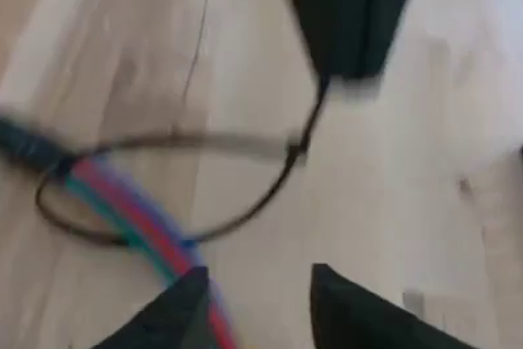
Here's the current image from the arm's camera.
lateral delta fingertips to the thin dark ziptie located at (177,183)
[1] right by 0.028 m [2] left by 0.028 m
2

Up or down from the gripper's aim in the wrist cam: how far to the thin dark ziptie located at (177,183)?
up by 0.004 m

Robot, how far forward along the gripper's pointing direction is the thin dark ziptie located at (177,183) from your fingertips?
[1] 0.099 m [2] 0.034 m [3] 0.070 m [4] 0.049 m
3

